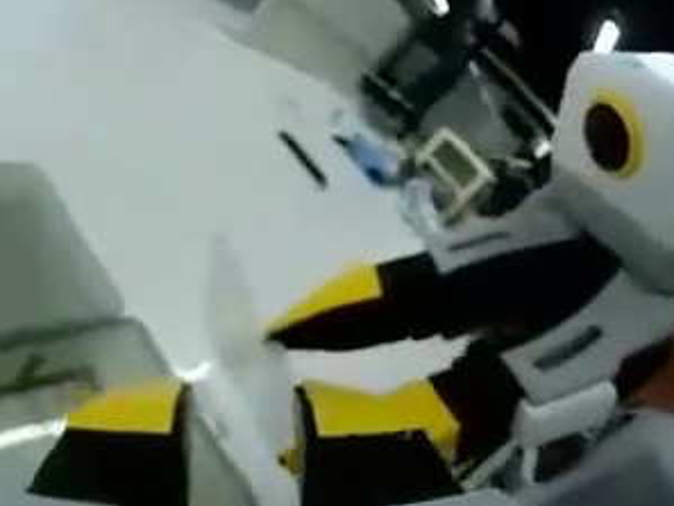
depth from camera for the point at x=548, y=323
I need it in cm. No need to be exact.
Approximately 15 cm.

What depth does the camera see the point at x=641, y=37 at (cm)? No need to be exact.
Approximately 314 cm.

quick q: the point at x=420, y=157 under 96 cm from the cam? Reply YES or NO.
NO.

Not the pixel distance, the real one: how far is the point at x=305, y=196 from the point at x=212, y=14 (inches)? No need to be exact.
Approximately 28 in.

